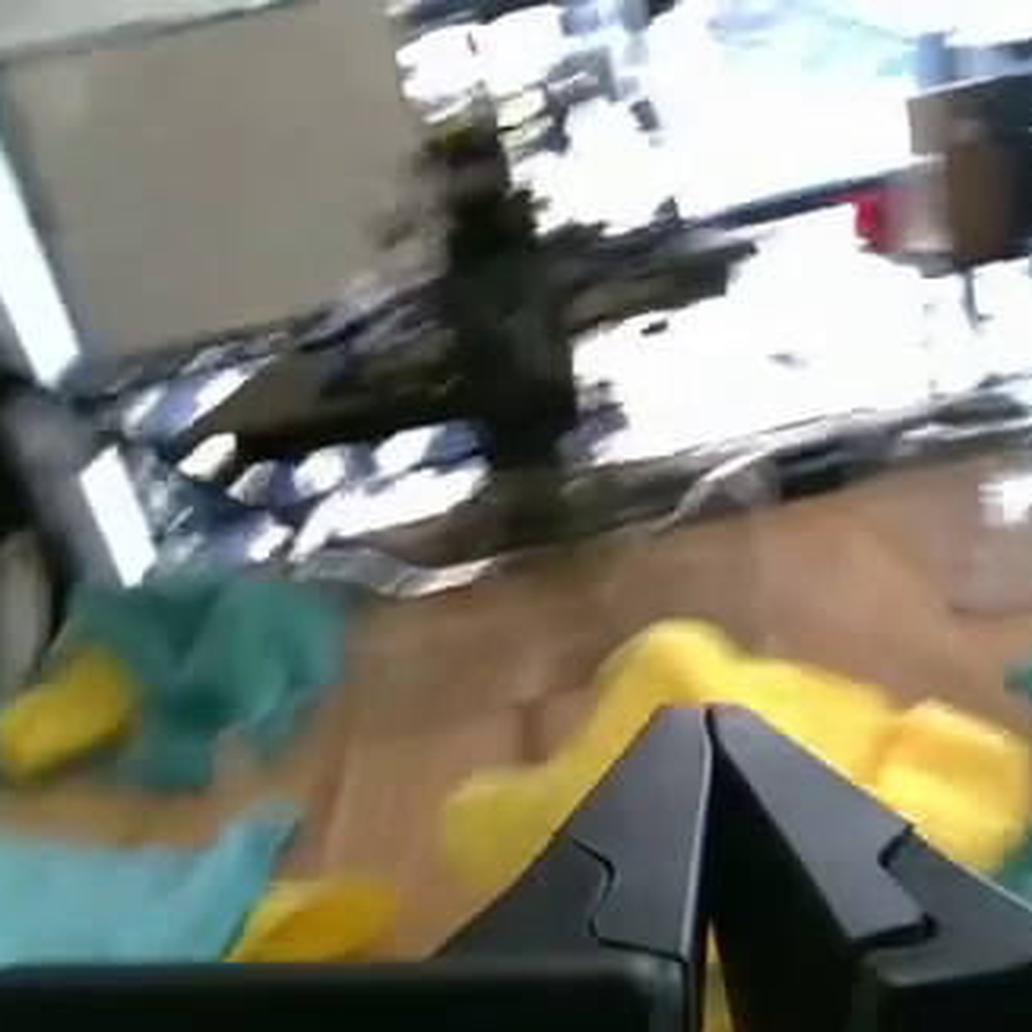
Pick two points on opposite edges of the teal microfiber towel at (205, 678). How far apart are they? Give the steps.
True size: about 11.4 cm
Endpoints: (205, 577), (205, 783)
Apparent size = 783 - 577 = 206 px
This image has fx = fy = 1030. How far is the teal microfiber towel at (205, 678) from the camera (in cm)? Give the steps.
Distance = focal length * true size / apparent size = 1030 * 11.4 / 206 = 57.0 cm
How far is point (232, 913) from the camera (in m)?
0.407
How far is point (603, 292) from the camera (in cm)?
59.1
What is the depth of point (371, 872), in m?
0.440
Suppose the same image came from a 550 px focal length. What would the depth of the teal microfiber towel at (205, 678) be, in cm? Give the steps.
Distance = focal length * true size / apparent size = 550 * 11.4 / 206 = 30.4 cm
